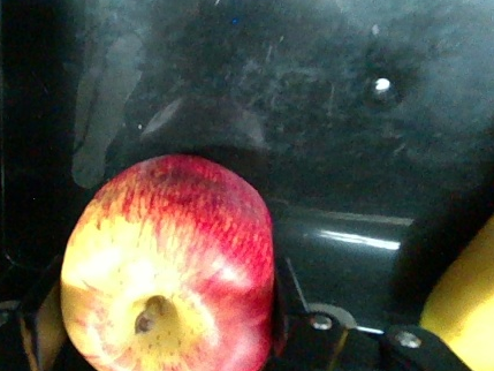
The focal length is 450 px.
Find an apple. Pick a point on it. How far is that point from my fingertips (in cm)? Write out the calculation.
Where the fingertips would meet: at (171, 292), depth ≈ 16.4 cm
Apple: at (171, 274), depth ≈ 12.4 cm
Forward = object depth − fingertip depth = 12.4 − 16.4 = -4.0 cm
Right of the fingertips ≈ 0.2 cm
Down from the fingertips ≈ -2.0 cm
Total distance = √(forward² + right² + down²) = √((-4.0)² + 0.2² + (-2.0)²) = 4.5 cm
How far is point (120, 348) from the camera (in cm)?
13.0
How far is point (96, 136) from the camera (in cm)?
18.8
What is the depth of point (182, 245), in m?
0.126
